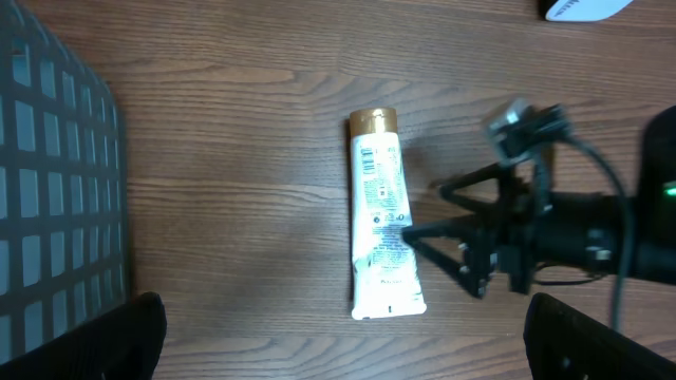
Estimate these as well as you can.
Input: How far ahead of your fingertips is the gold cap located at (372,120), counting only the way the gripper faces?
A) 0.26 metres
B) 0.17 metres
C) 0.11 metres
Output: A) 0.26 metres
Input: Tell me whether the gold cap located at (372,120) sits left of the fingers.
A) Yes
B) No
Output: B) No
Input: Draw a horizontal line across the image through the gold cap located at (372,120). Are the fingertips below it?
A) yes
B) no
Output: A) yes
